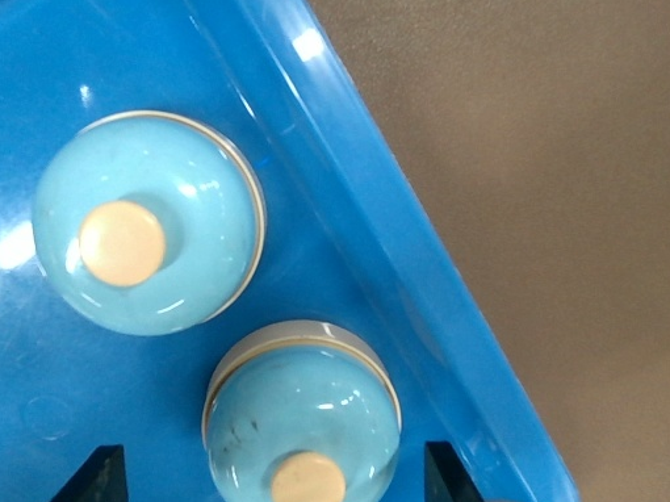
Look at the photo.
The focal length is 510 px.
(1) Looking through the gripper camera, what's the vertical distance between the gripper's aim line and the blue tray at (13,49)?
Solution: 12.3 centimetres up.
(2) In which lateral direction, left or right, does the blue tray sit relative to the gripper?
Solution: Left.
